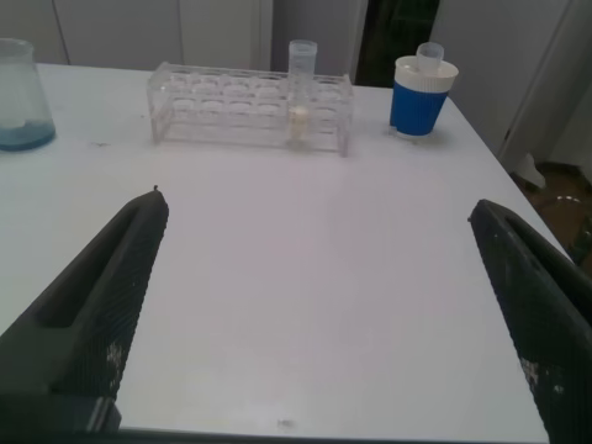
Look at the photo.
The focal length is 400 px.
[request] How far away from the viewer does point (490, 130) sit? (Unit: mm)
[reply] Roughly 1621 mm from the viewpoint.
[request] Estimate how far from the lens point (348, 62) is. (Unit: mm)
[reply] Point (348, 62) sits about 1204 mm away.
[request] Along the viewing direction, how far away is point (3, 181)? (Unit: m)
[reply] I'd estimate 0.40 m.
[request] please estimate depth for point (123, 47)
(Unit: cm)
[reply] Depth: 134 cm.
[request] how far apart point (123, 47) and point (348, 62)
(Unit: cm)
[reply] Close to 76 cm.
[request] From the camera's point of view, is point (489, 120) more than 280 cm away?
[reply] no
